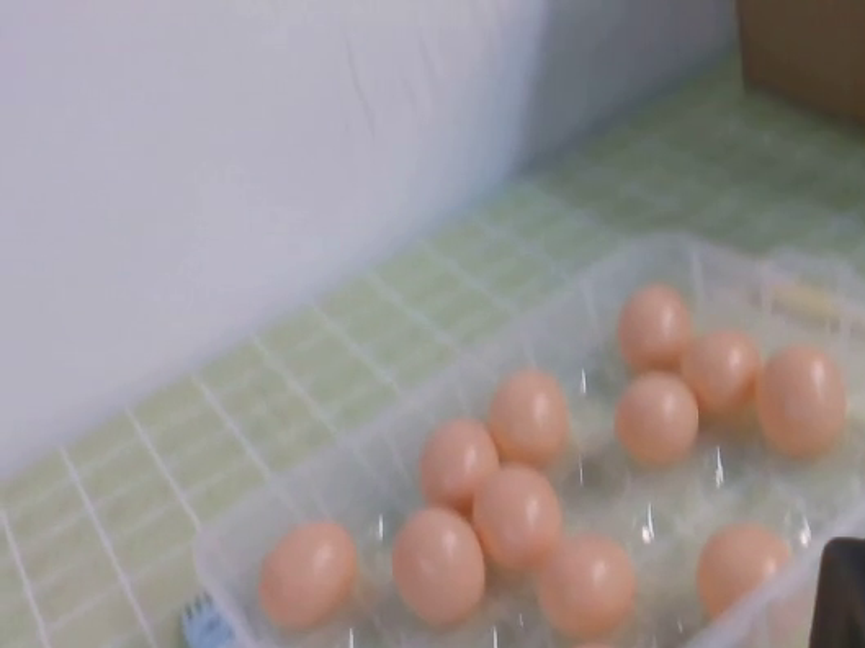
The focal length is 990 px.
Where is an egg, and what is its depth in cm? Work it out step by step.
Position in the image: (306, 576)
Edges: (268, 616), (349, 535)
Apparent size = sqrt((349 - 268)**2 + (616 - 535)**2) = 115 px
Physical size ~ 5.4 cm
Distance from the camera = focal length * physical size / apparent size = 990 * 5.4 / 115 = 46.5 cm
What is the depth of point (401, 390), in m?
0.64
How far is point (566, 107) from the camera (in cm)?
82.7
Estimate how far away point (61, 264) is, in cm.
63.1
